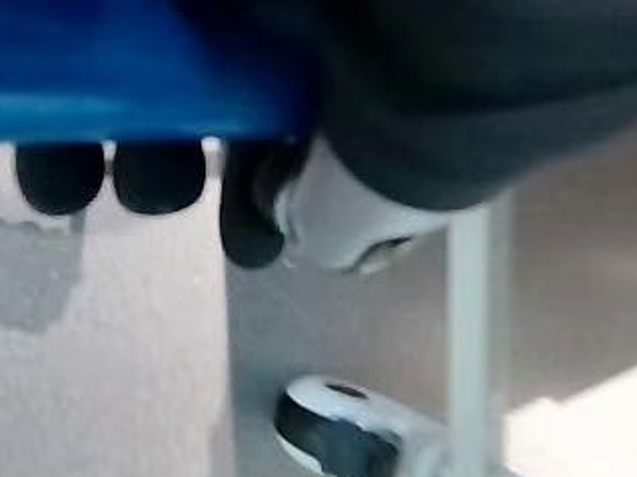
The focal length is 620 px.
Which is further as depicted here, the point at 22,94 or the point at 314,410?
the point at 314,410

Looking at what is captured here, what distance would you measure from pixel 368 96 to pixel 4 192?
0.40 meters

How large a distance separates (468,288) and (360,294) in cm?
17.1

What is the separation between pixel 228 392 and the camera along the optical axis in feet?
1.70

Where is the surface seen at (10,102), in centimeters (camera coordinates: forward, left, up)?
(7.6, 3.9, 1.7)

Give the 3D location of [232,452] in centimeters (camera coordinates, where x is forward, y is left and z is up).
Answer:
(52.4, 7.5, -18.4)

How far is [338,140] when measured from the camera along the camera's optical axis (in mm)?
89

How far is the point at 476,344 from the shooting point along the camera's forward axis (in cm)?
43.6

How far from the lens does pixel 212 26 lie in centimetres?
8.9

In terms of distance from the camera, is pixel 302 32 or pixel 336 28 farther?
pixel 302 32

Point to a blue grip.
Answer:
(6,38)

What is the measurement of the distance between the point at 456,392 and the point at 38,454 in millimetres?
303

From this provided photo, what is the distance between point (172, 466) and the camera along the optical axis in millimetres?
491

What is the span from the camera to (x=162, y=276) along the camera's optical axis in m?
0.48

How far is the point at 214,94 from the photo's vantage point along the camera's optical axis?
0.09 metres

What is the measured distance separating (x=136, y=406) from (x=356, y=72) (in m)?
0.45

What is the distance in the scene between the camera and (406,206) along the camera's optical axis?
0.303ft
